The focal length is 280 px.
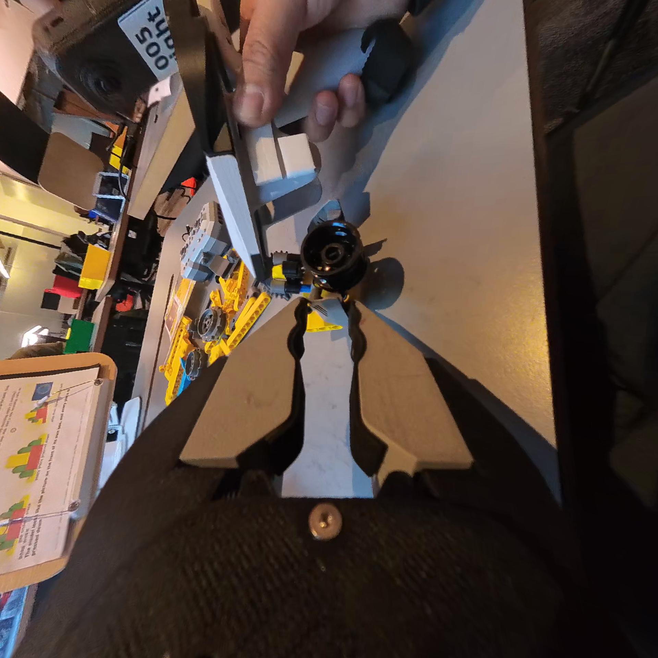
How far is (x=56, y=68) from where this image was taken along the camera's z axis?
15.3 cm

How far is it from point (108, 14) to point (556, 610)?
27.8 cm

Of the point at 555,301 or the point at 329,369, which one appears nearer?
the point at 555,301

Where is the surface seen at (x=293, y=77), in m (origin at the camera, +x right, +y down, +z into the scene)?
(-0.021, -0.148, 0.162)

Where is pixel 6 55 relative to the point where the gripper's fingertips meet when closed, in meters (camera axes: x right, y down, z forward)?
(-4.791, -4.058, 3.951)

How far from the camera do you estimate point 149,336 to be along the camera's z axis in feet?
1.978

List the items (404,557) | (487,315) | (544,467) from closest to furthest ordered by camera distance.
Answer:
1. (404,557)
2. (544,467)
3. (487,315)

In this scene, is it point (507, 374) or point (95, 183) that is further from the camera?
point (95, 183)

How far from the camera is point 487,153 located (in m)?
0.129

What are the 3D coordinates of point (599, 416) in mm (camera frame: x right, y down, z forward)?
(160, 52, 164)

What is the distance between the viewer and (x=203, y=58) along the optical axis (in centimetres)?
12.4

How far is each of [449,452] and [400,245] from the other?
12.0 centimetres

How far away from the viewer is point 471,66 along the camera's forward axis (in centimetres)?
14.3

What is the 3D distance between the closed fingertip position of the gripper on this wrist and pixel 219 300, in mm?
227

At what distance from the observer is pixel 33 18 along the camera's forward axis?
407.1 cm

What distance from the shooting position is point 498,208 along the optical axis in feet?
0.398

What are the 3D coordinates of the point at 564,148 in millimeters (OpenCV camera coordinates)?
(173, -133, 203)

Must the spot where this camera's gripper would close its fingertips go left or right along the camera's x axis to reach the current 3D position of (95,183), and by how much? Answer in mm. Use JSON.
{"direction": "left", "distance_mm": 1320}

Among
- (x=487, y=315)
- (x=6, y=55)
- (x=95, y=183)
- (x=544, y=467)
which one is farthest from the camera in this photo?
(x=6, y=55)

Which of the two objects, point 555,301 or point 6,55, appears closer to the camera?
point 555,301

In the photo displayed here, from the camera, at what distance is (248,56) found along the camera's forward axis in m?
0.133

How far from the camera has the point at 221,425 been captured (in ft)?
0.235

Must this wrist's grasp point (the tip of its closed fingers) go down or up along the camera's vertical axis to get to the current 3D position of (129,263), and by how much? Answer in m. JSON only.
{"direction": "up", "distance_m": 0.371}

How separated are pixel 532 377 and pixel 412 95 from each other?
0.580 ft

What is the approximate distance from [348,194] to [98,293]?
2188 millimetres

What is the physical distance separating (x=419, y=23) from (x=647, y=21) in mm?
902

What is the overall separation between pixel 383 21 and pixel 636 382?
0.250 meters
